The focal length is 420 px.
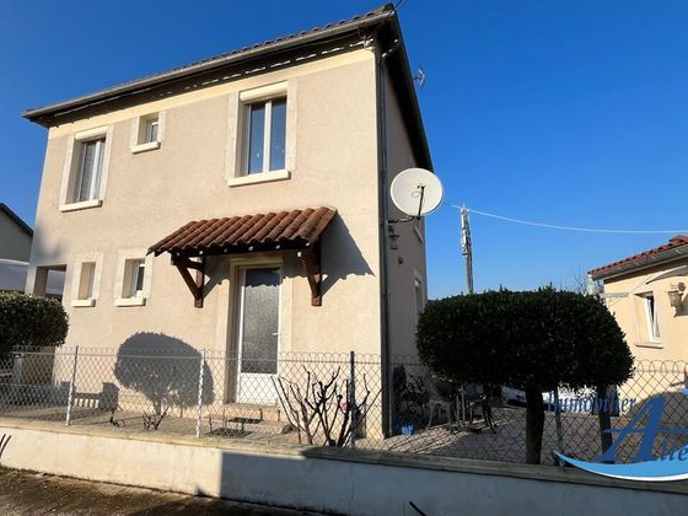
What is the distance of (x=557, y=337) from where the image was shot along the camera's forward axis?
401cm

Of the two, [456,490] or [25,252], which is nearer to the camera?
[456,490]

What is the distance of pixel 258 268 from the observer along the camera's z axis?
8.00 m

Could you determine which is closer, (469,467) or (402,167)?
(469,467)

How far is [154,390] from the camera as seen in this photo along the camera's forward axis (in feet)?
25.5

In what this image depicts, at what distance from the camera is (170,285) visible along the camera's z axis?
814 centimetres

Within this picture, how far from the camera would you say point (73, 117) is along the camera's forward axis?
1024 centimetres

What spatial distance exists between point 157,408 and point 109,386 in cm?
134

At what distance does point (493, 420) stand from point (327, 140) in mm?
5772

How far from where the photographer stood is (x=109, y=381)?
8.19 metres

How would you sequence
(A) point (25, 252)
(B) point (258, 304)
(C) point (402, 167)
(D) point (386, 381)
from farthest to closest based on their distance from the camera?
(A) point (25, 252) → (C) point (402, 167) → (B) point (258, 304) → (D) point (386, 381)

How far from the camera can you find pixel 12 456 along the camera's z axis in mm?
5564

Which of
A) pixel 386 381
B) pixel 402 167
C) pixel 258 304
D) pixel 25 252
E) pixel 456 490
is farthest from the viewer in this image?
pixel 25 252

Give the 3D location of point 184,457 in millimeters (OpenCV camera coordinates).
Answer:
(-1874, 2342, 4849)

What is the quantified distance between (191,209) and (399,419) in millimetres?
5694

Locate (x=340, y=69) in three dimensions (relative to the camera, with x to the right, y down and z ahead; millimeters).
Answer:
(-69, -3545, 7865)

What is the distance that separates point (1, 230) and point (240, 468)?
30408 mm

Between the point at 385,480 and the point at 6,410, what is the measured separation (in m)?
6.66

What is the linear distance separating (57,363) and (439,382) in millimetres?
8162

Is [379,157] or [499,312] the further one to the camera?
[379,157]

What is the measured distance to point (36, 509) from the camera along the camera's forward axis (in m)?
4.45

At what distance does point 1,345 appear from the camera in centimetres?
635

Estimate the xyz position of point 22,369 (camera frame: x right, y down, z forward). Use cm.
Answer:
(-540, 186, 682)
